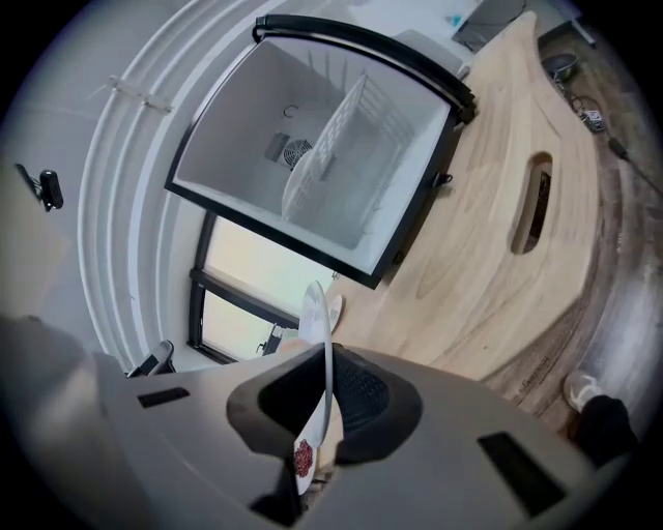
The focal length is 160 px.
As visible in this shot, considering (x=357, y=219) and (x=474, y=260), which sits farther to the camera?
(x=357, y=219)

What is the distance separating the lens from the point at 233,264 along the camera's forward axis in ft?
3.733

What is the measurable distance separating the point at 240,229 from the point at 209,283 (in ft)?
1.693

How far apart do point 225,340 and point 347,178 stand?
67.88 inches

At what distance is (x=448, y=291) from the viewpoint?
15.0 cm

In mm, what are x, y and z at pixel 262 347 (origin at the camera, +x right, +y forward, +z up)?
(-652, 1332, -759)

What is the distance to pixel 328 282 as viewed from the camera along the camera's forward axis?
1170 millimetres

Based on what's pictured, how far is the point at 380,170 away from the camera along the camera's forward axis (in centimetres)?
39.5

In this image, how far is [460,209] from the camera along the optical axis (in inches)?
6.72

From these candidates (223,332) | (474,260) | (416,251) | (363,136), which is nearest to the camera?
(474,260)

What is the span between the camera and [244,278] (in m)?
1.171

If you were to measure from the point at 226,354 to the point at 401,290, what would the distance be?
189.5 centimetres

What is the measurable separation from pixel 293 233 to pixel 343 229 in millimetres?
228

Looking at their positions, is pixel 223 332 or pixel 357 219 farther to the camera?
pixel 223 332

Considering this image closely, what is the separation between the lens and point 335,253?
0.249 metres

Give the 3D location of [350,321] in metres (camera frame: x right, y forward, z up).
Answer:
(0.047, 0.364, -0.129)

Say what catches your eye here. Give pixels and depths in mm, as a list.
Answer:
- open black fridge (238,135): 284 mm

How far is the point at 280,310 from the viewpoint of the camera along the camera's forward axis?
3.999 ft
